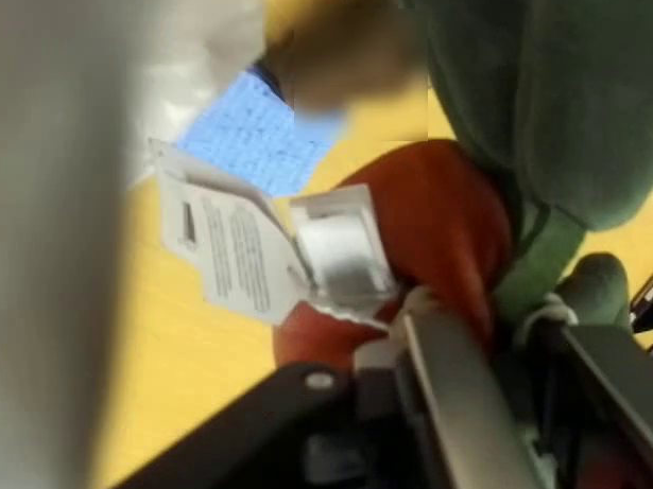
Input: What distance is the surface at column 483, row 174 from the camera at?
Output: 6.0 inches
Input: Less than 20 inches from the camera: is that where the surface at column 99, row 63 is?
Output: Yes
Input: Where along the depth axis is the surface at column 430, row 223, counting from the camera?
Output: 5.8 inches
Input: Guess how far the surface at column 15, row 111 is from the lens.
Output: 14.1 inches
Input: Out of the surface at column 625, row 139 and the surface at column 174, row 347, which is closer in?
Output: The surface at column 625, row 139
Input: Please report the distance between the lens and the surface at column 0, row 281.
Output: 16.5 inches
Input: Measure the surface at column 15, row 111 to the surface at column 174, row 347, straight line.
Output: 8.8 inches
Input: In three-dimensional space, how far apart are the surface at column 99, row 63 and the surface at column 430, row 223?
Output: 10.3 inches
